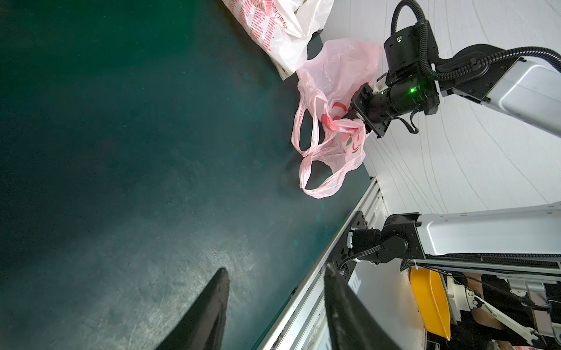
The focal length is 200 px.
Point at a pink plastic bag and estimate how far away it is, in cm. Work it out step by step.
Position in the image: (332, 75)
Endpoints: (317, 198), (342, 38)
Size in pixels = sqrt((342 - 317)^2 + (198 - 38)^2) = 162 px
True size: about 31.8 cm
Depth = focal length * true size / size in pixels = 200 * 31.8 / 162 = 39.3 cm
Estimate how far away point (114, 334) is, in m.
0.161
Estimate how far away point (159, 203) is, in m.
0.203
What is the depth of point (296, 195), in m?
0.362
